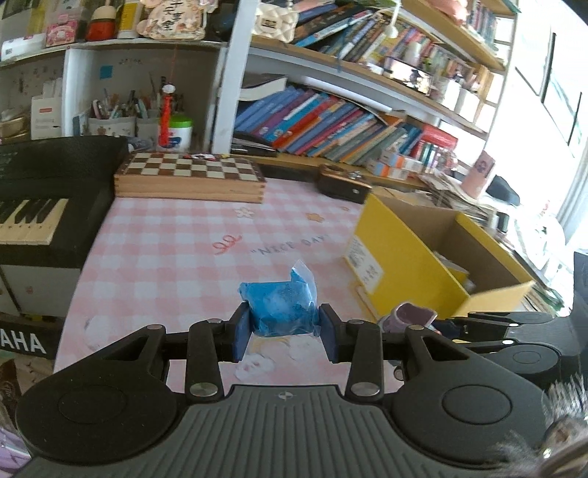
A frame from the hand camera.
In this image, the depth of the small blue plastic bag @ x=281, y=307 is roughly 142 mm.
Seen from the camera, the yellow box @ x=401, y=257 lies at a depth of 314 mm.
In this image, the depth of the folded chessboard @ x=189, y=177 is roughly 458 mm.
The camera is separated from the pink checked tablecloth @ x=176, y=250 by 361 mm.
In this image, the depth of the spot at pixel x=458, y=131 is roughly 975 mm.
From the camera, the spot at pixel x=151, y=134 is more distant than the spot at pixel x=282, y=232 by 188 mm.
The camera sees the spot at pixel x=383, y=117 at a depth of 741 mm.
